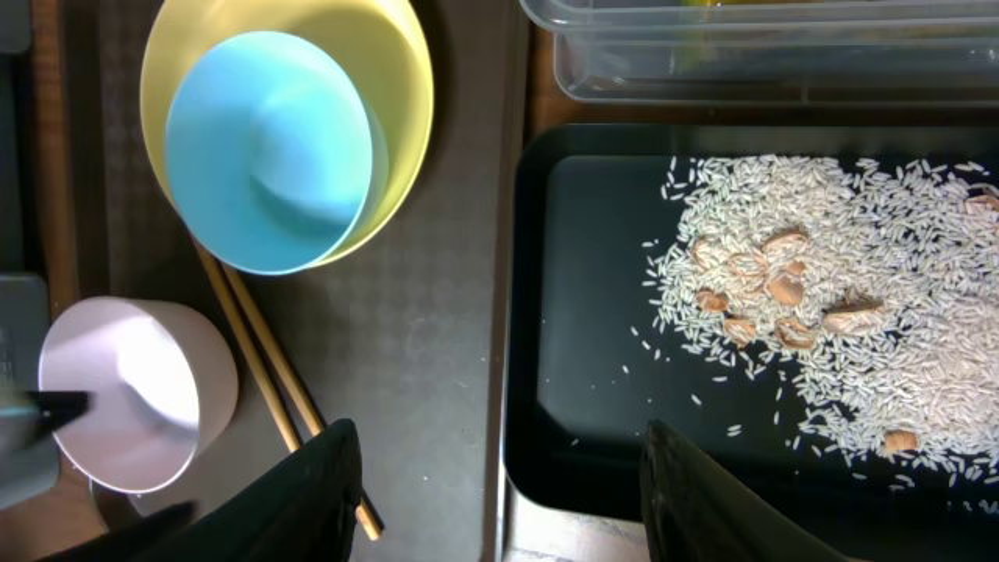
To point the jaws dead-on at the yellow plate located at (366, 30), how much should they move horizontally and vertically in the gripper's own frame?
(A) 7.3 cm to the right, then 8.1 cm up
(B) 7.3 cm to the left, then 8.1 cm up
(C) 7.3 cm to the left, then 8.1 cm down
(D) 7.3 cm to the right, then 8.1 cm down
B
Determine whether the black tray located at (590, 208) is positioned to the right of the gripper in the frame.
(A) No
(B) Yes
B
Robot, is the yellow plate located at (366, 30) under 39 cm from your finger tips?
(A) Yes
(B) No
A
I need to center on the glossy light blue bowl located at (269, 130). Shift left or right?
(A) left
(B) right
A
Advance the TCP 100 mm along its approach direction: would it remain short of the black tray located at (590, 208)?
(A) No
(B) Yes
B
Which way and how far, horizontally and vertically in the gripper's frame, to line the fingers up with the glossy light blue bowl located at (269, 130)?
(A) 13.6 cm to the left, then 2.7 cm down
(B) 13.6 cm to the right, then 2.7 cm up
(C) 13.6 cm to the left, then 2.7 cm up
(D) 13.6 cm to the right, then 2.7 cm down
C
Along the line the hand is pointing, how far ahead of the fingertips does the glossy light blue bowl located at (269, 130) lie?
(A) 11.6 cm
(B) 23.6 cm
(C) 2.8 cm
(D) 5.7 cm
B
